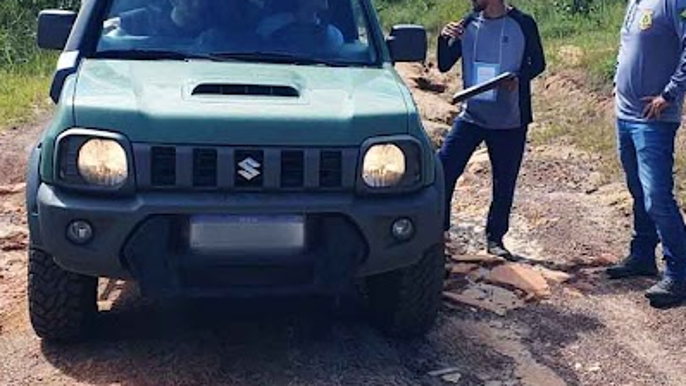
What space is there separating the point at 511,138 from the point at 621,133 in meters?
0.67

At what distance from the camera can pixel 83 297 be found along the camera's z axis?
393 cm

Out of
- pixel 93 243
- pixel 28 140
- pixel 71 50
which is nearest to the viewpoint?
pixel 93 243

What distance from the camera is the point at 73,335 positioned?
3.98 m

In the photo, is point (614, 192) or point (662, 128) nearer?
point (662, 128)

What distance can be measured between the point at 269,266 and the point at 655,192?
2296mm

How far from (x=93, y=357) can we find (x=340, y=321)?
115 centimetres

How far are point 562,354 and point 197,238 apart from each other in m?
1.92

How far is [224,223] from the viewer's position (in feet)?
11.3

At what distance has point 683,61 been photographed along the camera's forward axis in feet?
15.1

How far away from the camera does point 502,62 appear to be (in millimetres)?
5420

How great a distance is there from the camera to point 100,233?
3.45 metres

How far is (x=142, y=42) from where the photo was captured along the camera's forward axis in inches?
165

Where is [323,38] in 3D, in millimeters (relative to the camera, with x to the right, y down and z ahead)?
(-95, -742, 4410)

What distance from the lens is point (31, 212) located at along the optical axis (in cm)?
363

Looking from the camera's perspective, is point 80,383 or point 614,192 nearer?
point 80,383

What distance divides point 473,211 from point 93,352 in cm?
355

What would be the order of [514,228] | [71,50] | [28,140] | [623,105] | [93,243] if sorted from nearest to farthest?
[93,243], [71,50], [623,105], [514,228], [28,140]

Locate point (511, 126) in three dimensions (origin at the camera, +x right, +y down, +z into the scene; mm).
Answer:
(1000, -395, 5446)

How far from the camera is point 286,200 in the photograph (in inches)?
138

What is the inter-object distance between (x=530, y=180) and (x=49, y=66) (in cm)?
755

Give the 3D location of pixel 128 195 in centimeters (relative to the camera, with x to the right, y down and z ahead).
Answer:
(-80, 1, 346)

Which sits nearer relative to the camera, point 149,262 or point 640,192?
point 149,262
